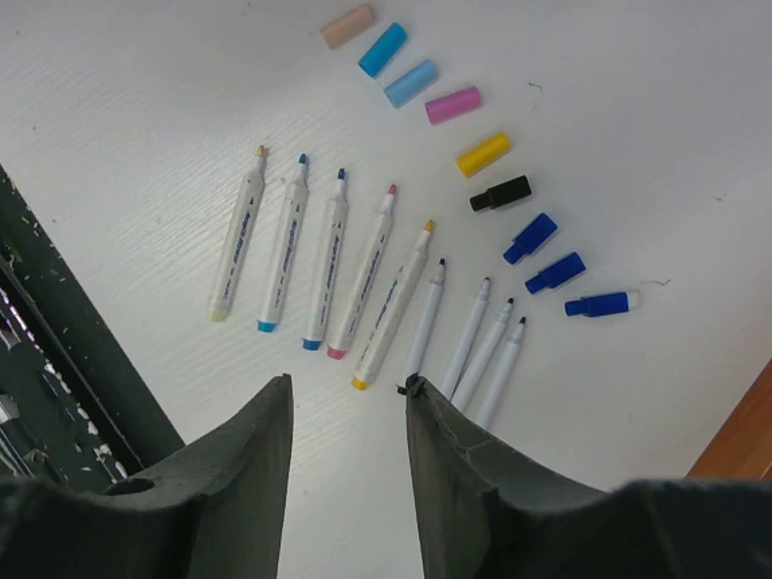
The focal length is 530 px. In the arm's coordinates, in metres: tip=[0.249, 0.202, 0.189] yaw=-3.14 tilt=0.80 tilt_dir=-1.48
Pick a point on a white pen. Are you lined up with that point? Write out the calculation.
White pen: pixel (297, 191)
Going straight down, the gripper lands at: (376, 324)
Error right in the image ≈ -0.048 m
Error up in the image ≈ 0.080 m
Image right, in the arm's axes = (cos(yaw), sin(yaw)) = (cos(-3.14), sin(-3.14)) = (-1.000, -0.002)
Image up, in the arm's axes = (-sin(yaw), cos(yaw)) = (0.002, -1.000)
Move = error right · image right + error up · image up = -0.048 · (-1.000, -0.002) + 0.080 · (0.002, -1.000) = (0.048, -0.080) m
Goal = tip + move = (0.249, 0.202) + (0.048, -0.080) = (0.297, 0.122) m
Distance to move = √(0.048² + (-0.080)²) = 0.093 m
Lined up (within 0.02 m)? 0.093 ≥ 0.02, so no
